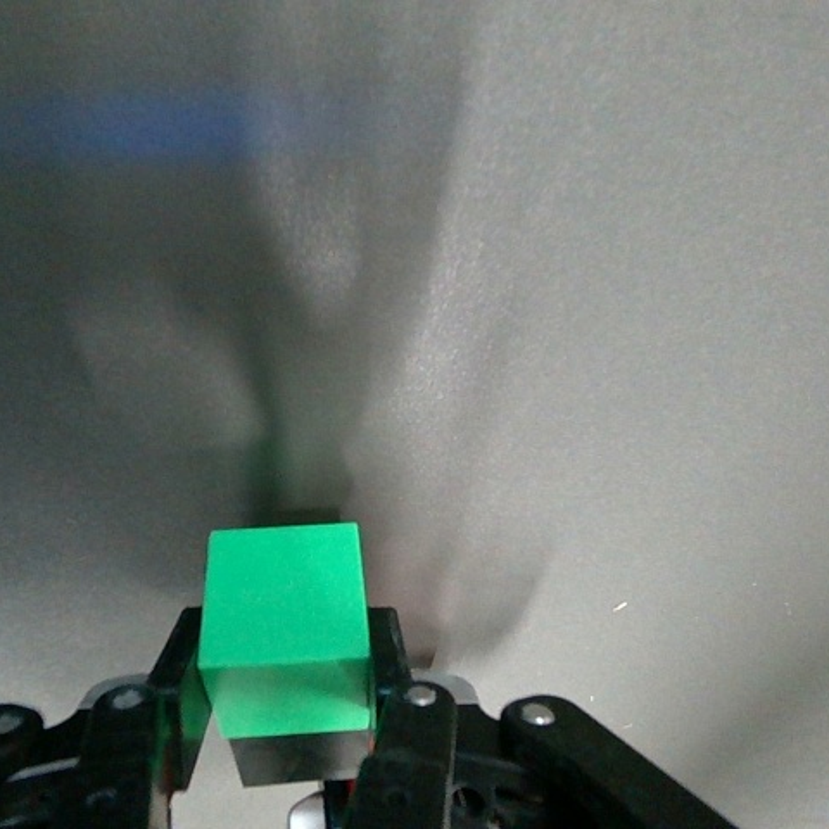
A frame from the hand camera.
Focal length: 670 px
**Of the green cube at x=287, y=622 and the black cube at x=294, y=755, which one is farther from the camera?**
The black cube.

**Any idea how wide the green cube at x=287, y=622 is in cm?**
~3.3cm.

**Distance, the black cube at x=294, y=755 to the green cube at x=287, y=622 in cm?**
~4.4cm.

